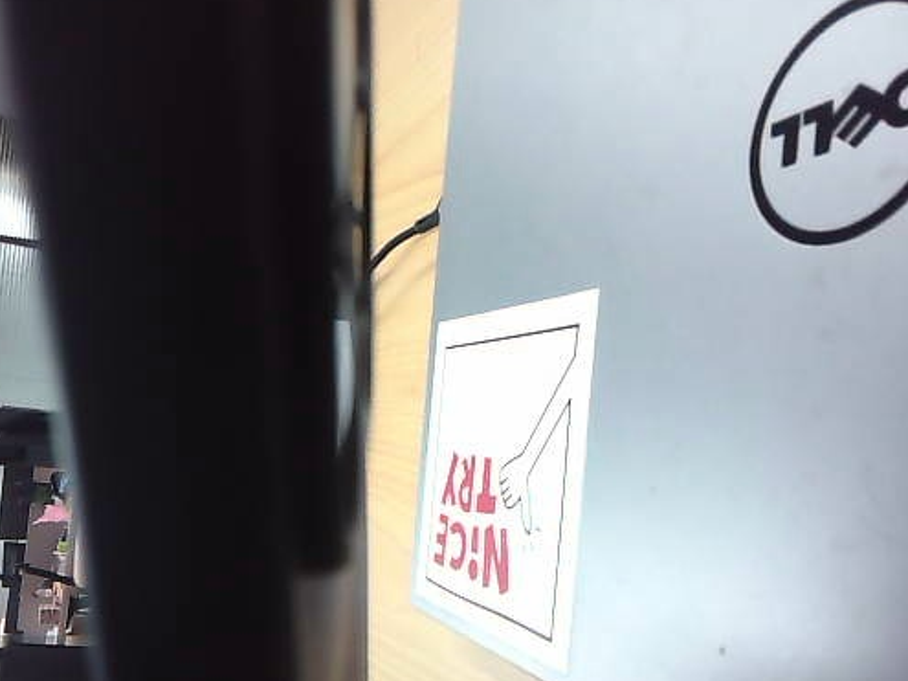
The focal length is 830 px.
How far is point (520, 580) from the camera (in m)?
0.22
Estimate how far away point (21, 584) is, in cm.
517.6
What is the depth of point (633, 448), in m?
0.18
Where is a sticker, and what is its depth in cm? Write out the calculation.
Pixel: (514, 368)
Opposite edges: (489, 642), (519, 306)
Size in pixels = √((519 - 489)² + (642 - 306)²) = 337 px
True size ≈ 9.3 cm
Distance from the camera = focal length × true size / size in pixels = 830 × 9.3 / 337 = 22.9 cm
